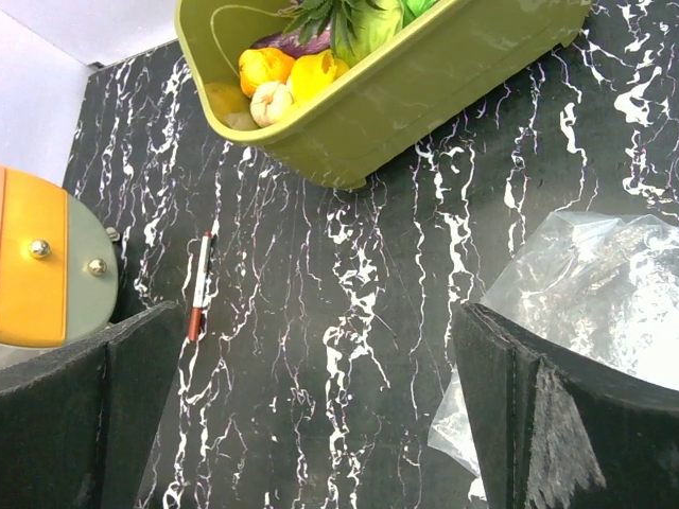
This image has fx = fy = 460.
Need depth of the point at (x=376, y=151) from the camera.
roughly 45.7 cm
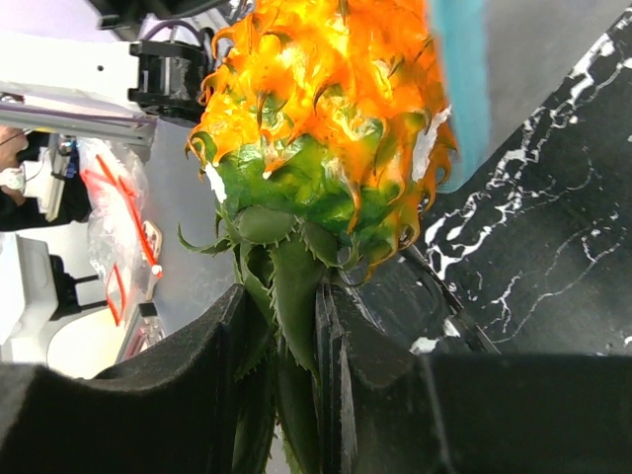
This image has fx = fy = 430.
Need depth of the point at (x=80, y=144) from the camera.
roughly 105.8 cm
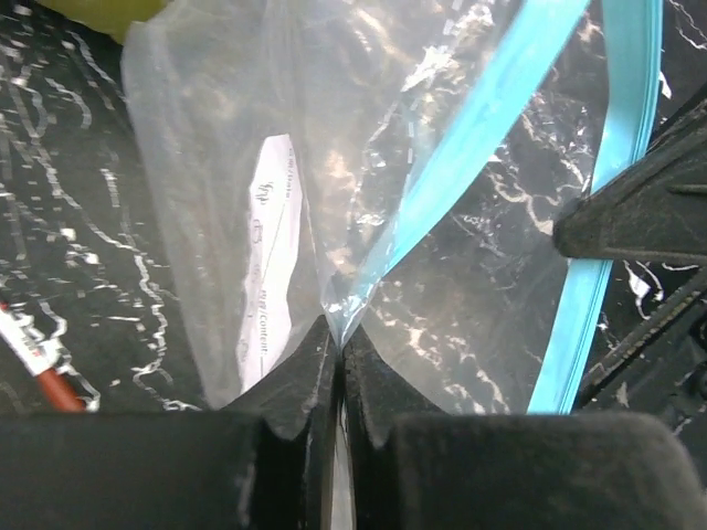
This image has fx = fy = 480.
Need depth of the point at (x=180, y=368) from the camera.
roughly 31.2 cm
